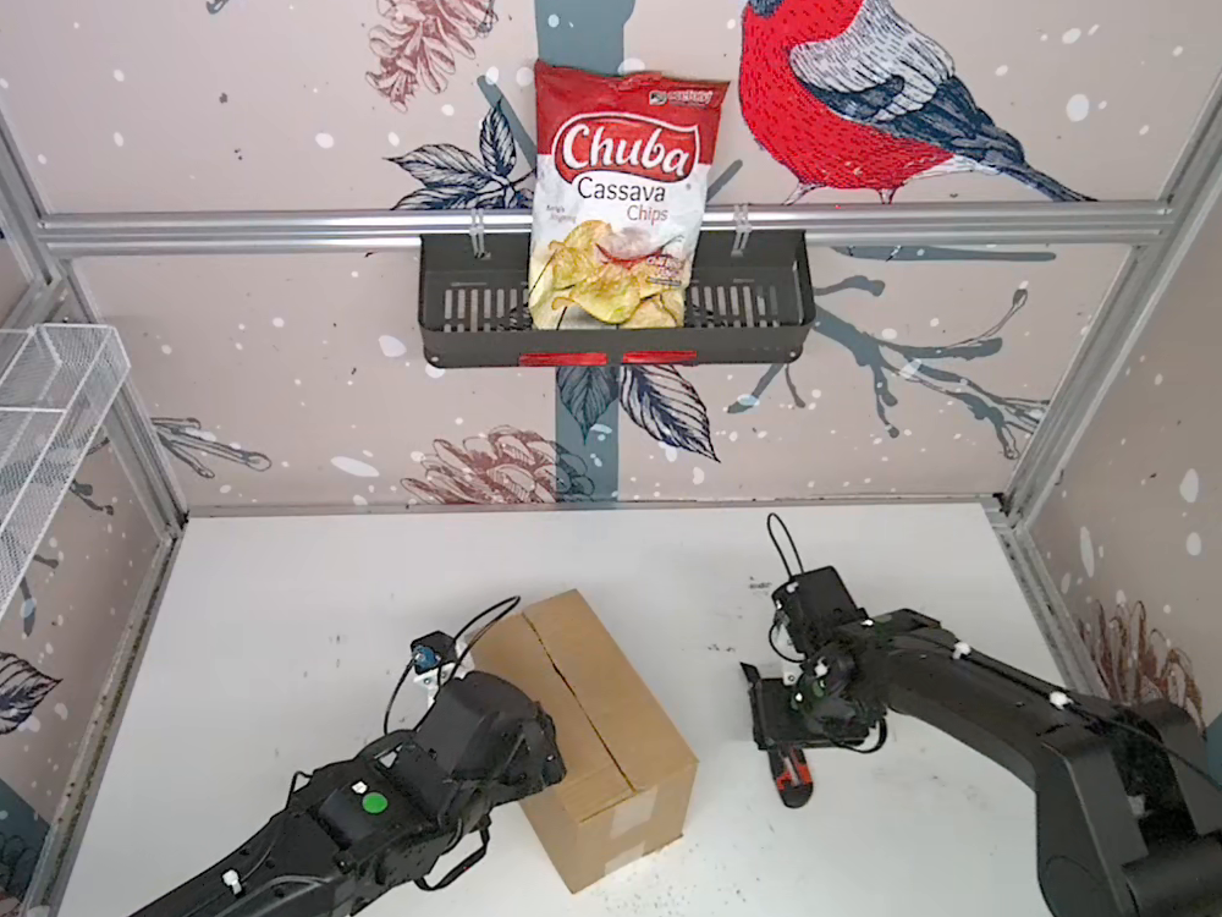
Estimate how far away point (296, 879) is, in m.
0.505
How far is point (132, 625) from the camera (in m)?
1.182
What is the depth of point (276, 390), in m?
1.117
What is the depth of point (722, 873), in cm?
90.2
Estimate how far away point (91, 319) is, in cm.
102.8
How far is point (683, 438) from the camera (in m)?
1.212
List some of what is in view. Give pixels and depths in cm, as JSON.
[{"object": "Chuba cassava chips bag", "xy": [594, 269], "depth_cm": 89.0}]
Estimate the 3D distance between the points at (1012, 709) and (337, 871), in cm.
42.9
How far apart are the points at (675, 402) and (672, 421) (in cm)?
3.0
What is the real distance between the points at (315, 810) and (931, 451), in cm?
99.9
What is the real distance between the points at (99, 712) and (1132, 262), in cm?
130.8
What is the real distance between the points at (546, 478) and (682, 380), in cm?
23.6
